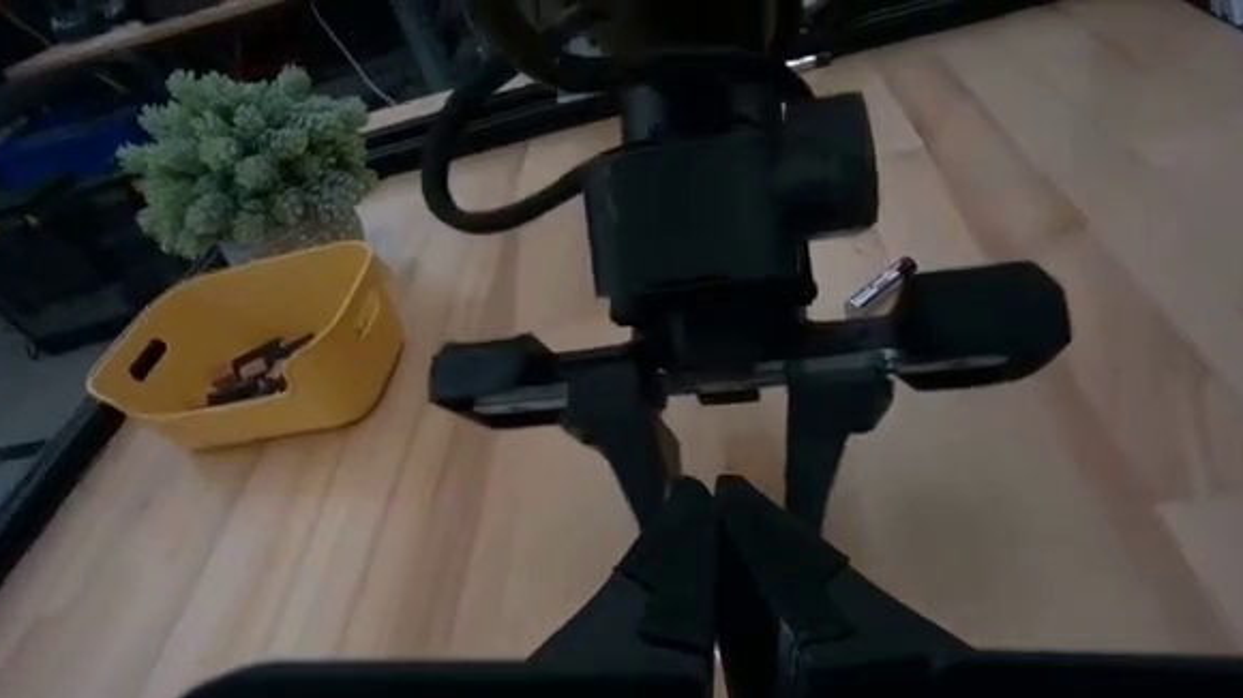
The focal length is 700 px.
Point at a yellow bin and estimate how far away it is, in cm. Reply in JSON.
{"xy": [316, 290], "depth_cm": 41.6}
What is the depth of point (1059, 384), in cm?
27.3
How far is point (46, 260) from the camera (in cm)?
227.9
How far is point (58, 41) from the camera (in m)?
2.620
